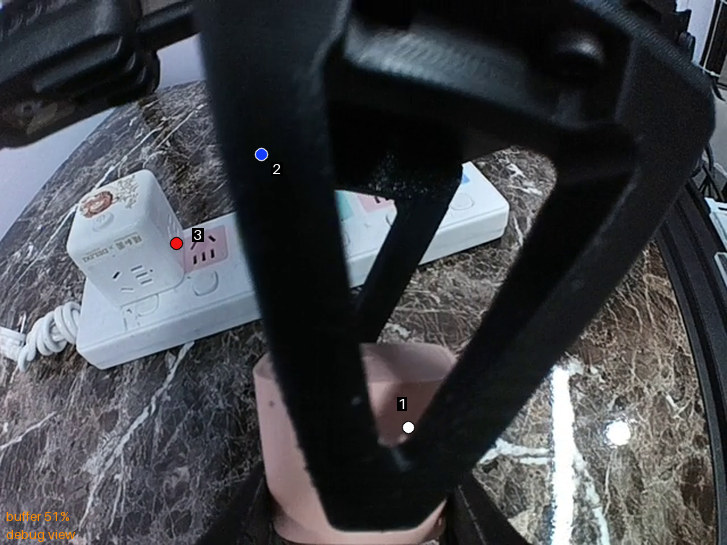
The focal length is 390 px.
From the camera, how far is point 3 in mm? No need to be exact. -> 227 mm.
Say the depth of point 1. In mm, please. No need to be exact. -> 70 mm.
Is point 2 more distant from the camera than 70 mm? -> No.
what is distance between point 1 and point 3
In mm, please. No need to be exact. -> 204 mm.
